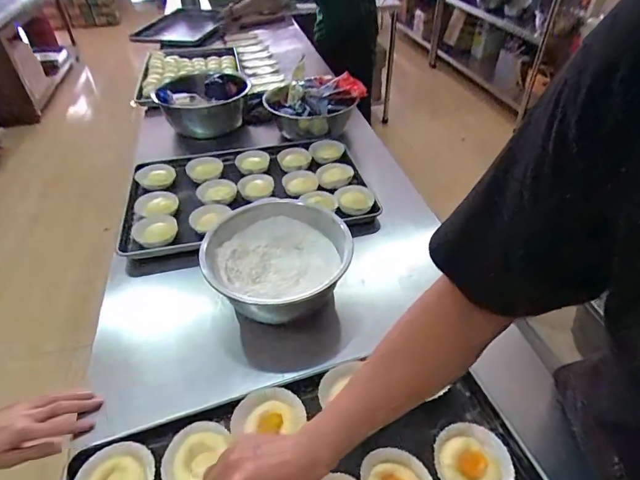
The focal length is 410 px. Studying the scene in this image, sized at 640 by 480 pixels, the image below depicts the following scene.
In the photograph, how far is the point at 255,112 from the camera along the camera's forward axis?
4.532ft

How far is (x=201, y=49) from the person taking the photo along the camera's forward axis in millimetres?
2492

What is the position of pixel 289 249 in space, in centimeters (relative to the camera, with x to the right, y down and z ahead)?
(-6.2, 2.0, 83.2)

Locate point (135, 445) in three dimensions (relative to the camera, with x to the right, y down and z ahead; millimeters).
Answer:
(-258, 287, 566)

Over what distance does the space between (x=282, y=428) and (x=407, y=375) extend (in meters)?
0.23

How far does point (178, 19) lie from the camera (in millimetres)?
2276

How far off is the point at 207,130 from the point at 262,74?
662 mm

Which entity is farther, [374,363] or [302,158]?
[302,158]

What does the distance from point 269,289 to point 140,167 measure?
614 mm

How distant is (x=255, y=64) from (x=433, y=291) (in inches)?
69.74

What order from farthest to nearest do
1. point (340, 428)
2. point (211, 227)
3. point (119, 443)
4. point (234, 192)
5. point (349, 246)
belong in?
point (234, 192)
point (211, 227)
point (349, 246)
point (119, 443)
point (340, 428)

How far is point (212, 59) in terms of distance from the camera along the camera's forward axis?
200.1 centimetres

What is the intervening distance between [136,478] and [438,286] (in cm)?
46.9

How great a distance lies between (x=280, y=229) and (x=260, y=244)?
50 mm

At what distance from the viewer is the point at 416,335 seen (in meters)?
0.48

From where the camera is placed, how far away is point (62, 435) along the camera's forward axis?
2.021 feet

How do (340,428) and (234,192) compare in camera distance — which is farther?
(234,192)

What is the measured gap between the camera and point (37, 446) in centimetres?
60.2

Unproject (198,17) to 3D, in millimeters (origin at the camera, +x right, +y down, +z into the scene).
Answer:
(-726, -1330, 2428)

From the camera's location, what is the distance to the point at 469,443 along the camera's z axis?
56.6 cm

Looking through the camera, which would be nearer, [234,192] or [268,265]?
[268,265]

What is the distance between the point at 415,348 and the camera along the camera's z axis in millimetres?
475

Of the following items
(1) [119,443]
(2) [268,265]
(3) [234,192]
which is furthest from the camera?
(3) [234,192]
